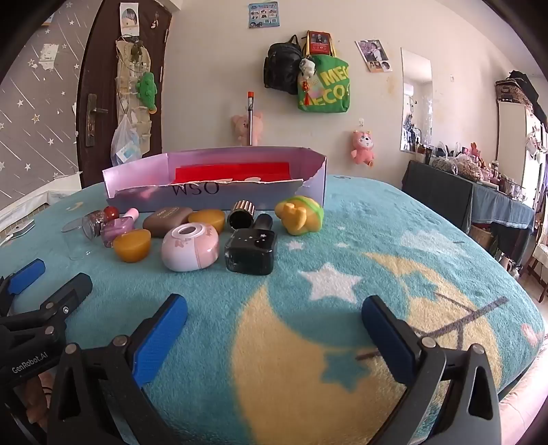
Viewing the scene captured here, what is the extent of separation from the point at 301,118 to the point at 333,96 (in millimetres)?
266

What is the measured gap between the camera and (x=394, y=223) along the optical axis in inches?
8.92

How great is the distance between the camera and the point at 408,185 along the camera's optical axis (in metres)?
1.242

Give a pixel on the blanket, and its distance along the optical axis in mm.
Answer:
(342,308), 112 mm

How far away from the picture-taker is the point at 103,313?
0.094 m

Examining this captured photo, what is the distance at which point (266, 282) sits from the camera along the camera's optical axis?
0.134 meters

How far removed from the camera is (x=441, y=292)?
114mm

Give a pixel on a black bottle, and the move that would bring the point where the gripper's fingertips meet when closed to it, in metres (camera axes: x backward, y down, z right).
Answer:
[250,251], offset (-0.005, -0.028, -0.016)

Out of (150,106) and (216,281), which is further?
(150,106)

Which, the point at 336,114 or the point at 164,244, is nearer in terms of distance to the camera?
the point at 164,244

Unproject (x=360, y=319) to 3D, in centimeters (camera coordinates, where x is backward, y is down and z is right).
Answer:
(-10.4, 4.5, 4.8)

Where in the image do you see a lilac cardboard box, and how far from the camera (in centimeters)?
(137, 178), 31.2 centimeters

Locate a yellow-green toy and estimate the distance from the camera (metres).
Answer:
(301, 214), 0.175 metres

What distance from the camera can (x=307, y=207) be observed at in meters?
0.181

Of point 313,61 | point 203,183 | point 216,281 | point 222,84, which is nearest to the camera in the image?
point 216,281

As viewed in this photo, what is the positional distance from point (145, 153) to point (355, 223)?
1369 mm

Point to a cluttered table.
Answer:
(478, 187)

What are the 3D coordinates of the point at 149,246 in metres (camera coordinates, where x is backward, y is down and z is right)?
(-0.155, 0.008, -0.106)

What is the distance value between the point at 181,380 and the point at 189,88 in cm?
158.2

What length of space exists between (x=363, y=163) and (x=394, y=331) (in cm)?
145.1

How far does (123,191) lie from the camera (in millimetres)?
221

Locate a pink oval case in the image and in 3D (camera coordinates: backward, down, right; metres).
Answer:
(190,251), at (-0.131, 0.009, -0.055)

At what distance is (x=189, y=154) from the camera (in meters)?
0.412
